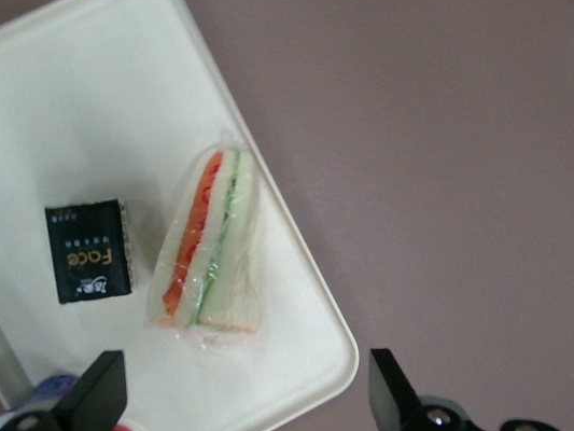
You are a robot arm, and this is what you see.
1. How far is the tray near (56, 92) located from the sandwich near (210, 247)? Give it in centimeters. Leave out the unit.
17.5
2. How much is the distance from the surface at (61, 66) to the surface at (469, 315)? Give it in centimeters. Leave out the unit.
40.0
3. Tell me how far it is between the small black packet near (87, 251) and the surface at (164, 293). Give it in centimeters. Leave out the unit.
6.5
